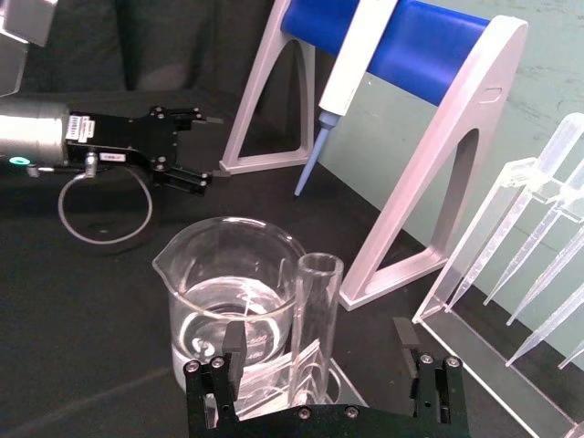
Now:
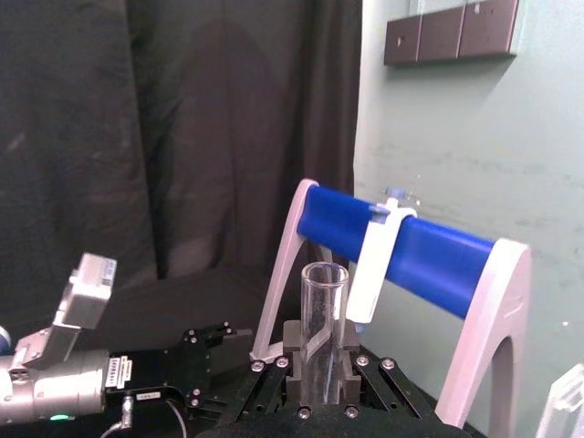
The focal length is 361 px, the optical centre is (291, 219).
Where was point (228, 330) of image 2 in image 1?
[198, 116]
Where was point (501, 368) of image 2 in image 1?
[459, 172]
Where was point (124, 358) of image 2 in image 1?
[86, 118]
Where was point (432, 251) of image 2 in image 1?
[422, 36]
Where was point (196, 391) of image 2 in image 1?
[162, 159]
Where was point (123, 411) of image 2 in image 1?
[87, 164]
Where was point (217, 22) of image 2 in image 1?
out of view
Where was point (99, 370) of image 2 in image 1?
[58, 119]
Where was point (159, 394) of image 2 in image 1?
[123, 158]
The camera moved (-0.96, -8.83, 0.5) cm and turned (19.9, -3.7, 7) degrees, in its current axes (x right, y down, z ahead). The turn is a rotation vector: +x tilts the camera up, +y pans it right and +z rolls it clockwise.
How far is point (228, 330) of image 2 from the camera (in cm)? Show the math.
Match in image 1: (198, 116)
Lens distortion: small
Without the rotation = (198, 116) rotated by (-19.9, 3.7, -7) degrees = (221, 254)
Disparity in y = 254 - 330 = -76 px
Pixels from centre = 254 - 219 = 35 px
Depth = (focal length * move down - pixels from centre * move ahead) / disparity = (361 * (-8.83) - 35 * 0.5) / (-76) = (-3187.63 - 17.5) / (-76) = -3205.13 / (-76) = 42.2 cm
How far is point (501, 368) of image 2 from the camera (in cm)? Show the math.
Match in image 1: (459, 172)
Lens distortion: small
Without the rotation = (459, 172) rotated by (-19.9, 3.7, -7) degrees = (490, 276)
Disparity in y = 276 - 368 = -92 px
Pixels from centre = 276 - 219 = 57 px
Depth = (focal length * move down - pixels from centre * move ahead) / disparity = (361 * (-8.83) - 57 * 0.5) / (-92) = (-3187.63 - 28.5) / (-92) = -3216.13 / (-92) = 35.0 cm
